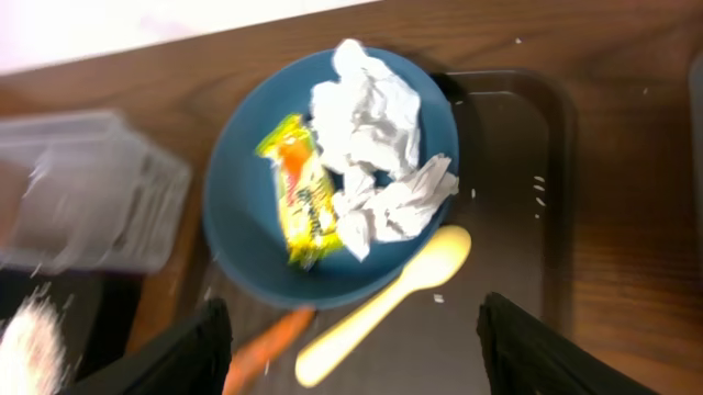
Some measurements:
- Scanning the camera image from right to left, does the spoon at (435, 263) show up earlier than the gripper?
- yes
- If you counted objects on each side of the photo's vertical midline, which side's count, right or left, would include the large blue bowl at (243, 228)?
- left
